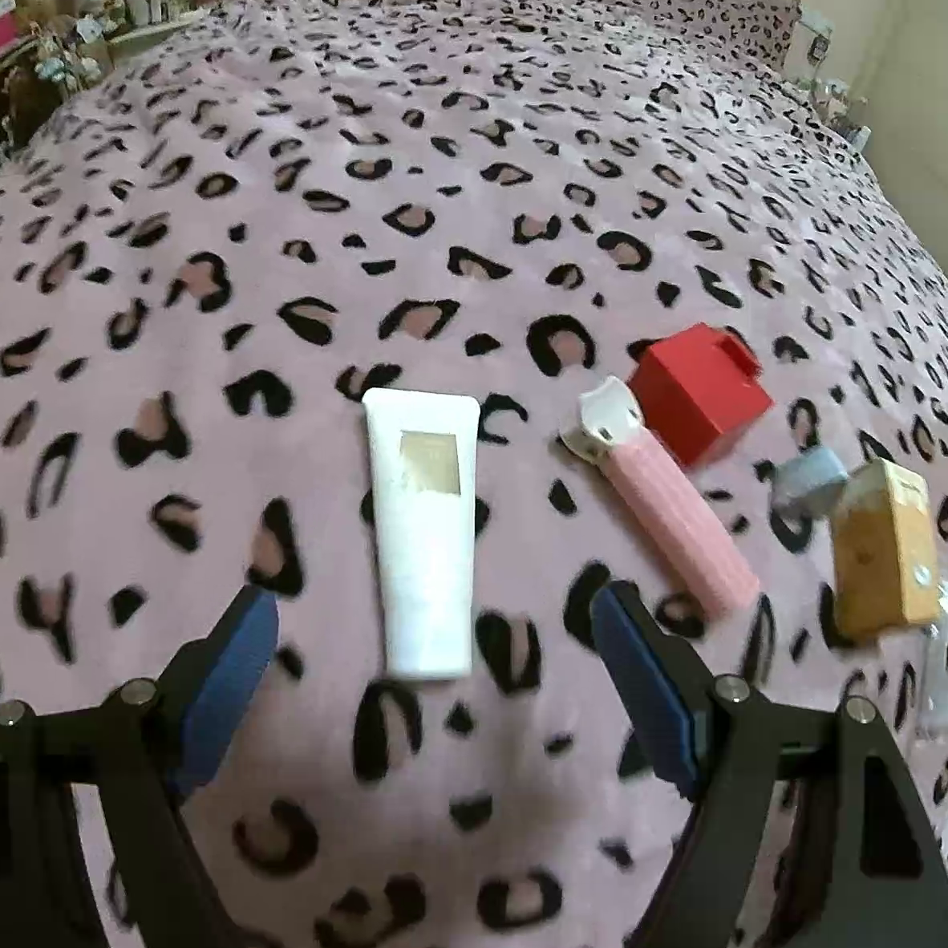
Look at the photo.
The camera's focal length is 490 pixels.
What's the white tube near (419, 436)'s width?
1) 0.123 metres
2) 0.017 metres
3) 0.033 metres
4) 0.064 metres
3
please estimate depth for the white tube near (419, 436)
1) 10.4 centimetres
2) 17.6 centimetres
2
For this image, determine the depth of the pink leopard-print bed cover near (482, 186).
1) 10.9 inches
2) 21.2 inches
1
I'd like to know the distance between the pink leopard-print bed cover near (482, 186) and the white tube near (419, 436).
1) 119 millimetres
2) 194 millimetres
2
